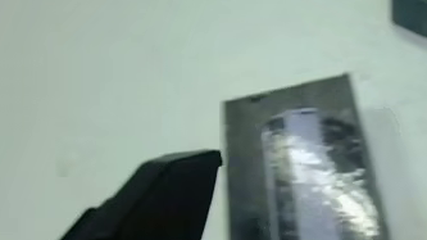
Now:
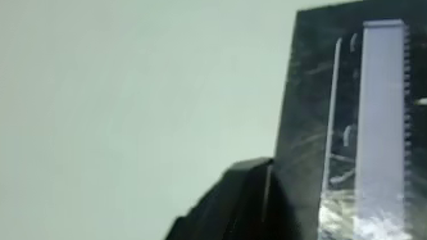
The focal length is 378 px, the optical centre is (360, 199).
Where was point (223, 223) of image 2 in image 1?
on the gripper
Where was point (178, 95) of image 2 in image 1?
out of view
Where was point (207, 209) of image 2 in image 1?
on the gripper
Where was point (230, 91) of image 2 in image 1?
out of view
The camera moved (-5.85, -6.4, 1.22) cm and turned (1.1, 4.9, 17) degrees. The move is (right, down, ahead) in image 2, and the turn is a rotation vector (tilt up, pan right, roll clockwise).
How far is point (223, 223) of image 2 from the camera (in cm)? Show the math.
Same point in image 1: it moves with the camera, so can't triangulate
Depth ≈ 8.1 cm
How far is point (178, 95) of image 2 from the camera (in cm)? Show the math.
Same point in image 1: out of view, so can't triangulate
Depth ≈ 22.3 cm
